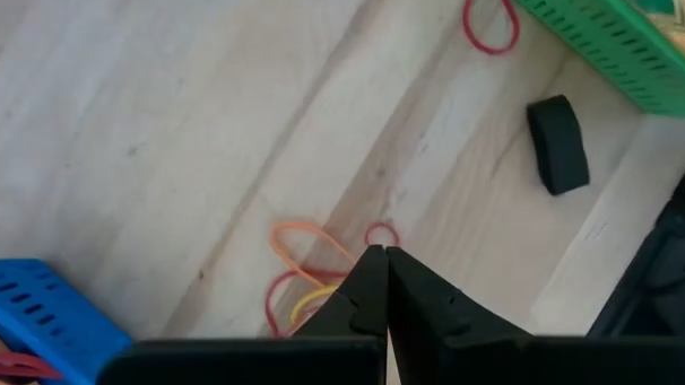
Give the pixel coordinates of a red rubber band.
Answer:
(491, 20)

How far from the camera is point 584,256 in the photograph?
0.223 m

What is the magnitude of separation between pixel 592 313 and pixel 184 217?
254mm

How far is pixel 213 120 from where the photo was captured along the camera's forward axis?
0.199 m

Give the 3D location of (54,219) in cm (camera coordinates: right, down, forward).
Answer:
(-15.2, 1.4, 19.5)

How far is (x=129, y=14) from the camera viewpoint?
0.629 feet

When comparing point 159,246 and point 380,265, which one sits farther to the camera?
point 159,246

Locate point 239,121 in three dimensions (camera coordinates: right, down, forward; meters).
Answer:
(-0.056, -0.039, 0.200)

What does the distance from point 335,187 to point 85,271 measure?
14.2 centimetres

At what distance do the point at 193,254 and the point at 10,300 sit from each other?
0.248ft

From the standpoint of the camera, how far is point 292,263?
8.10 inches

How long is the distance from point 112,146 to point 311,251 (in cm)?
12.0

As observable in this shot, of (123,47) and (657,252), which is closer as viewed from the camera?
(123,47)

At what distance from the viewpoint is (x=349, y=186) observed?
0.208m

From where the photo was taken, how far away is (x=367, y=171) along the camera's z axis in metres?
0.208

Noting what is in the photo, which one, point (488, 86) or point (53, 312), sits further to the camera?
point (488, 86)

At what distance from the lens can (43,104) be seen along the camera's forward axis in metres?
0.191

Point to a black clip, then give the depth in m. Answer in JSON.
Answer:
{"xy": [557, 146], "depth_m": 0.200}

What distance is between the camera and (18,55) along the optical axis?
0.618 ft
